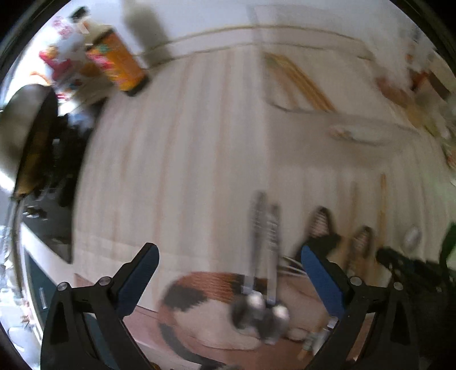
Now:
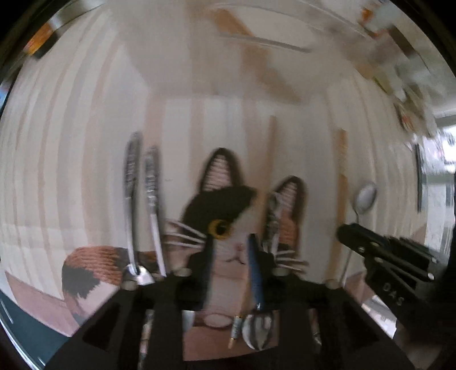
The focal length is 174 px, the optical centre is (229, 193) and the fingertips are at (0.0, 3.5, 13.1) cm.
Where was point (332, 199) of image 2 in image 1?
[390, 242]
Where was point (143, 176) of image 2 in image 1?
[266, 222]
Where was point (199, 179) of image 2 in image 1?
[306, 228]
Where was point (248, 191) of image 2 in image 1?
[338, 237]
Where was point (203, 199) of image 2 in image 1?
[310, 243]
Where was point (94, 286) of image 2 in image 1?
[198, 302]
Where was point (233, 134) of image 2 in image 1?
[329, 196]
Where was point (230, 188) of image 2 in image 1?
[327, 236]
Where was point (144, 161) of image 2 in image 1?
[268, 212]
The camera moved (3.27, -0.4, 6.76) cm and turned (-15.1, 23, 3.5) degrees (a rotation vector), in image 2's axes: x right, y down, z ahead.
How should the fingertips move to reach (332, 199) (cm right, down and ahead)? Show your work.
Match in image 1: (390, 242)
Lens distortion: too large to triangulate
Estimated depth ~ 15.8 cm
Right of the camera ~ 10.7 cm
Down from the camera ~ 0.6 cm
Offset = (right, down, depth) - fingertips = (10.7, 0.6, 15.8) - (0.0, 3.5, 13.1) = (10.7, -2.9, 2.7) cm
Between the fingers? no
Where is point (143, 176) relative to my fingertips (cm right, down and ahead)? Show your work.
Match in image 1: (266, 222)
Lens distortion: too large to triangulate
Estimated depth ~ 12.5 cm
Right of the camera ~ -6.7 cm
Down from the camera ~ -1.4 cm
Offset = (right, down, depth) - fingertips = (-6.7, -1.4, 12.5) - (0.0, 3.5, 13.1) = (-6.7, -4.9, -0.6) cm
Between the fingers? no
